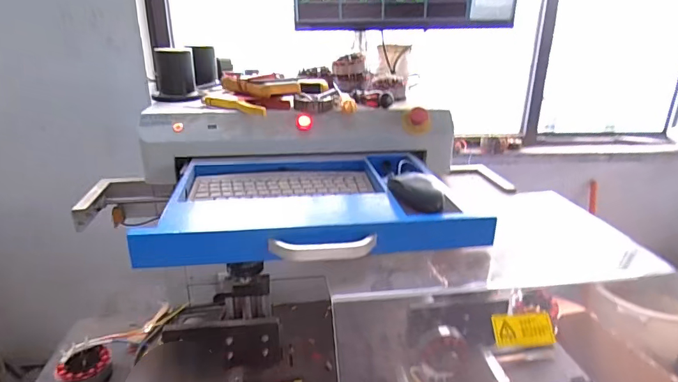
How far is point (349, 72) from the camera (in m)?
1.032
